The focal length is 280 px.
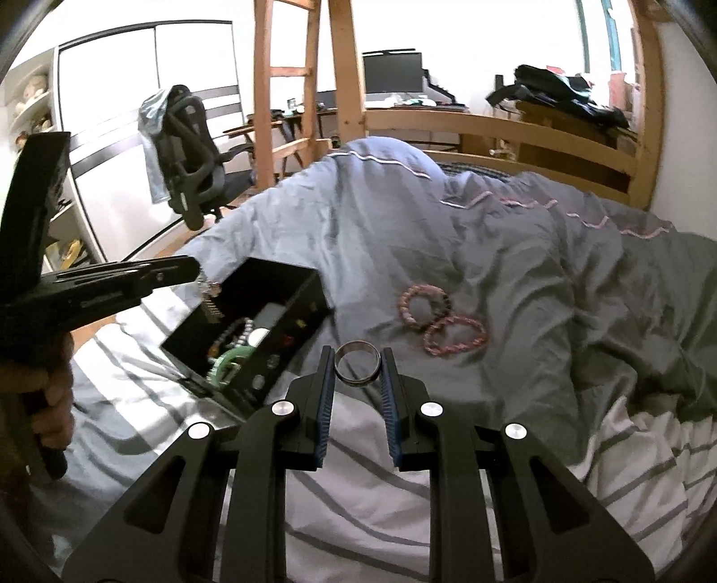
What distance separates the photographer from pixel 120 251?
4.800 ft

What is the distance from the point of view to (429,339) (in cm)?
30.5

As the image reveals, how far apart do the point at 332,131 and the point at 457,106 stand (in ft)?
3.32

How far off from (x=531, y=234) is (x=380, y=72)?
1.86m

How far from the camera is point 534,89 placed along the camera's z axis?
0.68 metres

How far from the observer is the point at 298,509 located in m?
0.17

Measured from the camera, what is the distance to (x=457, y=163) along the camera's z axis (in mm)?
795

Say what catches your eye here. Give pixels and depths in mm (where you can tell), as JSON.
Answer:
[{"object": "black jewelry box", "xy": [251, 332], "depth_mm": 329}, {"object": "thin chain", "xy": [211, 296]}, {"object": "silver bangle", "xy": [357, 362]}]

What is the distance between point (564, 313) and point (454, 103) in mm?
1925

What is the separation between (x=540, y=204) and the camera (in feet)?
1.51

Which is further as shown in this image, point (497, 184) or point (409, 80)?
point (409, 80)

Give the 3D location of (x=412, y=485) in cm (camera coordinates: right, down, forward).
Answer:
(4.3, 15.6, 17.9)

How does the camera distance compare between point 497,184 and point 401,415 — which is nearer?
point 401,415

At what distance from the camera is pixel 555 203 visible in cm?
44.0

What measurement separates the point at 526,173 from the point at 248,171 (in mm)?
1525

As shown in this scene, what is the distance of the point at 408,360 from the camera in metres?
0.29

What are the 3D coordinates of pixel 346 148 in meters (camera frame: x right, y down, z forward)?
(-0.030, -0.351, 0.624)

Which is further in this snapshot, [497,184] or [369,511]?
[497,184]
